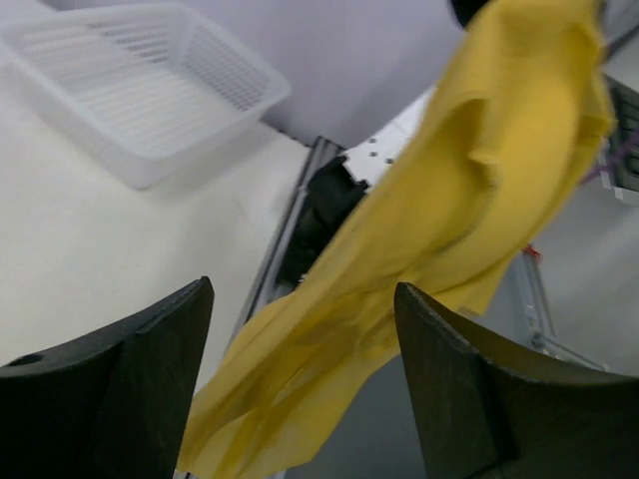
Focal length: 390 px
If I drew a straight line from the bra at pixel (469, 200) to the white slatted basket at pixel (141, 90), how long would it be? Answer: 66.6 centimeters.
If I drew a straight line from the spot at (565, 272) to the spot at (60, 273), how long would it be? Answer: 113.1 centimeters.
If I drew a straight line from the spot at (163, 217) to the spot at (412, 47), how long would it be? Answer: 49.2 centimeters.
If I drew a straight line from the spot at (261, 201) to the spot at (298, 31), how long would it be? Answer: 31.1 centimeters.
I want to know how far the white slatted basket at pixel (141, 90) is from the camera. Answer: 65.0 centimeters.
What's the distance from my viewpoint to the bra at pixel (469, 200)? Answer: 13.6 centimeters.
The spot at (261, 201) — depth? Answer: 62.8 centimeters.
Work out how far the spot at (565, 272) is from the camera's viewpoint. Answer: 104.0 centimeters.
